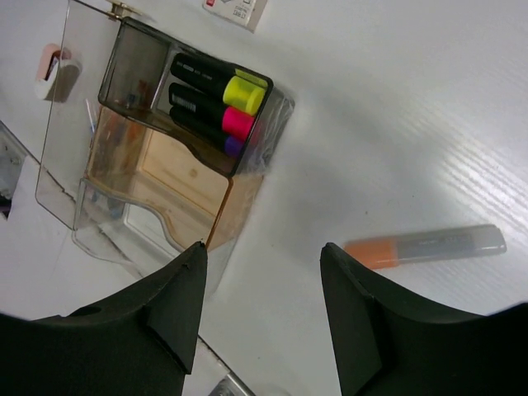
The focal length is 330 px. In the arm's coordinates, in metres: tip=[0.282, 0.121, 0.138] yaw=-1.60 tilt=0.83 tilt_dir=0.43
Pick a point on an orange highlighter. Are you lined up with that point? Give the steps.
Orange highlighter: at (477, 241)
Going straight down, the gripper lands at: (340, 205)
Offset right in the image ≈ 0.106 m
Offset up in the image ≈ -0.021 m
Image right, in the arm's axes = (cos(yaw), sin(yaw)) = (cos(-1.60), sin(-1.60)) = (-0.029, -1.000)
Image up, in the arm's axes = (-sin(yaw), cos(yaw)) = (1.000, -0.029)
Move = offset right · image right + offset up · image up = 0.106 · (-0.029, -1.000) + (-0.021) · (1.000, -0.029) = (-0.024, -0.105) m
New position = tip + move = (0.282, 0.121) + (-0.024, -0.105) = (0.258, 0.016) m
Length of the move = √((-0.024)² + (-0.105)²) = 0.108 m
Lined up (within 0.02 m)? 0.108 ≥ 0.02, so no
